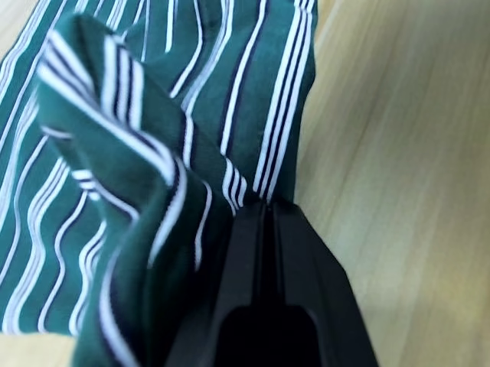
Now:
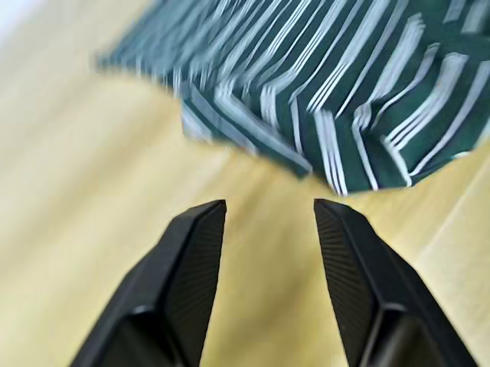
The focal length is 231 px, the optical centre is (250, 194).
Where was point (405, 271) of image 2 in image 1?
on the gripper
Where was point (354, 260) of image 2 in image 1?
on the gripper
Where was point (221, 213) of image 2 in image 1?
on the gripper
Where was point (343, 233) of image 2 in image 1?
on the gripper
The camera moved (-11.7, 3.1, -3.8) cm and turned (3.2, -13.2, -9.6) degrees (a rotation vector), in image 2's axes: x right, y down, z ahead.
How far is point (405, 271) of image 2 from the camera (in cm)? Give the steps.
Match in image 1: it moves with the camera, so can't triangulate
Estimated depth ≈ 5.8 cm
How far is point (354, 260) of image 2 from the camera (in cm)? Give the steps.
Match in image 1: it moves with the camera, so can't triangulate
Estimated depth ≈ 6.0 cm
